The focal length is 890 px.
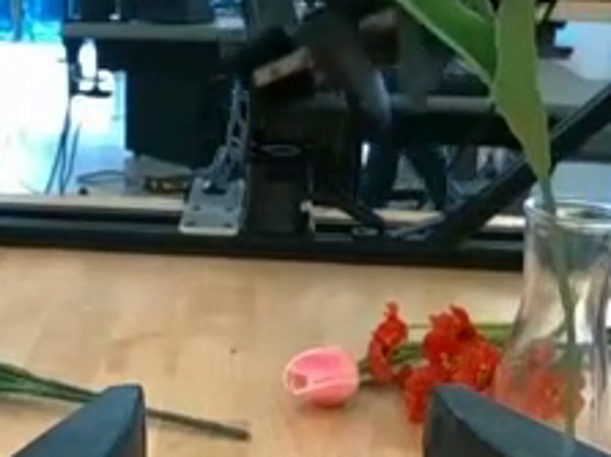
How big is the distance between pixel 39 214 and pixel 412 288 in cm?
35.8

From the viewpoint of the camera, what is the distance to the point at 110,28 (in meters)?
1.330

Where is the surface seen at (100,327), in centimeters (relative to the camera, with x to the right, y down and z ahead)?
(-14.6, 7.0, 61.4)

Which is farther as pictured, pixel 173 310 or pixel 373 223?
pixel 373 223

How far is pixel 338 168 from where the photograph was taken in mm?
786

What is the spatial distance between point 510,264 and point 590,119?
0.142 metres

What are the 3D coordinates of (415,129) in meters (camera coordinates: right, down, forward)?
(0.143, -0.131, 1.229)

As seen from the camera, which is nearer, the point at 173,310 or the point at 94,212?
the point at 173,310

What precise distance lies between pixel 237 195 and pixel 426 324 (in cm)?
27.5

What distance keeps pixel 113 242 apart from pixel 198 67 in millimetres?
630

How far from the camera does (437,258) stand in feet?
2.562

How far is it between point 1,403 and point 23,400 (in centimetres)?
1.3

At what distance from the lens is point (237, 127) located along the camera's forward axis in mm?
764

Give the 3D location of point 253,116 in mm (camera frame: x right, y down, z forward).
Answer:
(-44, -90, 727)

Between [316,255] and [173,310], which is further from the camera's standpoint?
[316,255]

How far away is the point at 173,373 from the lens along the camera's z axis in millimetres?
549

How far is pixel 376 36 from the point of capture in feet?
1.796

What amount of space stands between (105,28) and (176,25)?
111mm

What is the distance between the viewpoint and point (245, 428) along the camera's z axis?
489mm

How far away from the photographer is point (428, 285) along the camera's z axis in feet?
2.404

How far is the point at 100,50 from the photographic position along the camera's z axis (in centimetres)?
135.6
